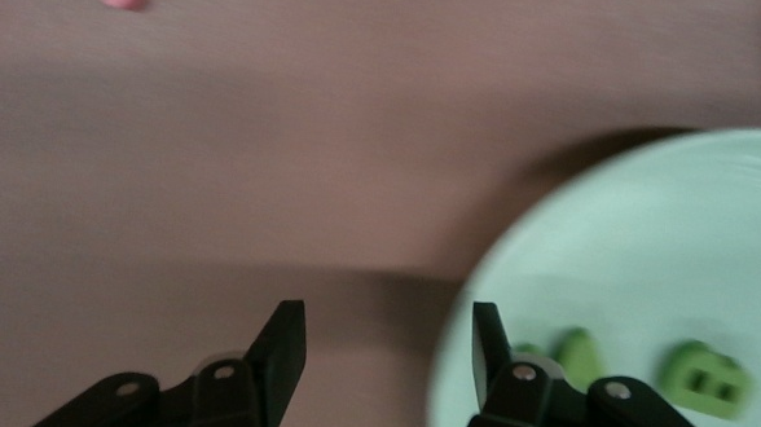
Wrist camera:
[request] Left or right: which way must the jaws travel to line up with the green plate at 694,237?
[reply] It's right for the green plate at 694,237.
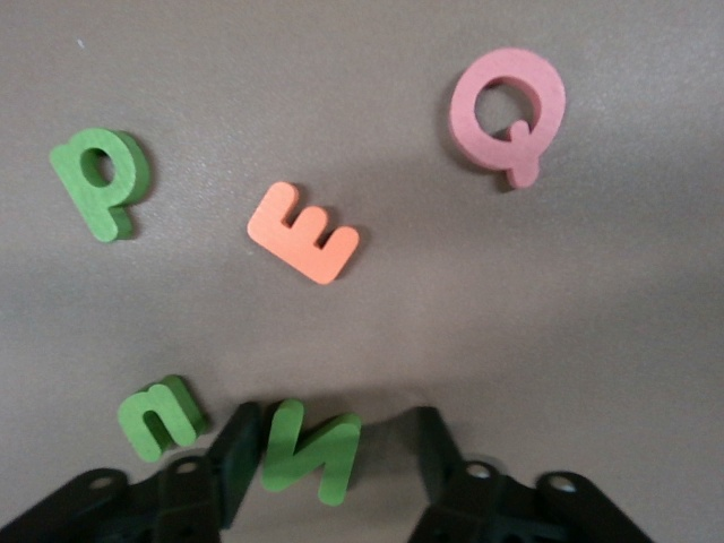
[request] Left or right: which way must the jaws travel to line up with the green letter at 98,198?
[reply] It's left for the green letter at 98,198.
